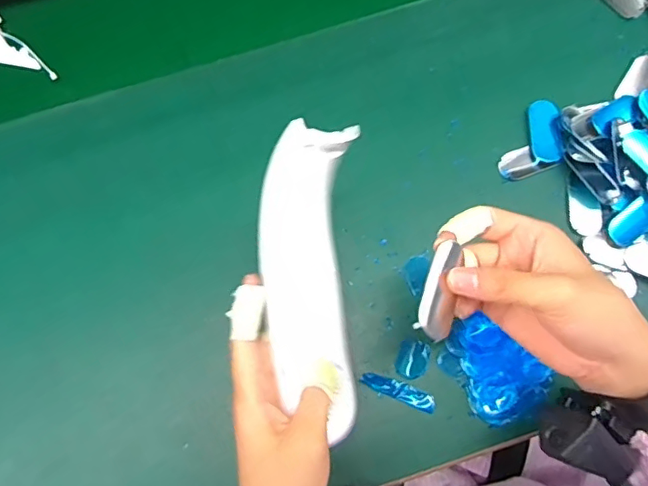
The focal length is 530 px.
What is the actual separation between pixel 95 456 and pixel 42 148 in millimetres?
257

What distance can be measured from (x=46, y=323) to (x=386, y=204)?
0.952 feet

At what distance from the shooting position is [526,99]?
0.481m

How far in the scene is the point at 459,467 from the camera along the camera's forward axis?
49.3 cm

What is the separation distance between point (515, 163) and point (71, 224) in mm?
374

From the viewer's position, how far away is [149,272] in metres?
0.422

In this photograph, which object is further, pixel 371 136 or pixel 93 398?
pixel 371 136

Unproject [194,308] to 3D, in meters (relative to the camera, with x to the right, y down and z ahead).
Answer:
(-0.105, 0.053, 0.424)

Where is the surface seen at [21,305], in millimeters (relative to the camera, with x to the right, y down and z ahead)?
(-240, 49, 408)

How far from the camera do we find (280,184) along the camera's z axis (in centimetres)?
33.2

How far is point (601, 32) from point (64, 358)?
54.2cm

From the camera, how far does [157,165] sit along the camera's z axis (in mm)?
445

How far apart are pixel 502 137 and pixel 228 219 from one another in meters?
0.246

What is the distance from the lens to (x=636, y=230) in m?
0.429

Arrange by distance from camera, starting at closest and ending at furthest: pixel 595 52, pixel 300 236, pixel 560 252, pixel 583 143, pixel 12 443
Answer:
pixel 560 252
pixel 300 236
pixel 12 443
pixel 583 143
pixel 595 52

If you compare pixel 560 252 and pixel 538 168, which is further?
pixel 538 168

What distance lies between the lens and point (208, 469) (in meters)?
0.390

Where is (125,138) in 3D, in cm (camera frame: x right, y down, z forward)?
(-17.1, -9.0, 45.0)

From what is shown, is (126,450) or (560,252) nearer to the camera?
(560,252)

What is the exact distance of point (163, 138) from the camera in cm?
45.3

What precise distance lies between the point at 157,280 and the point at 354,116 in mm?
217

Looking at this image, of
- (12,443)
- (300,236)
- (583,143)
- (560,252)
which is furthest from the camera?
(583,143)

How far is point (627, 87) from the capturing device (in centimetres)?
47.3
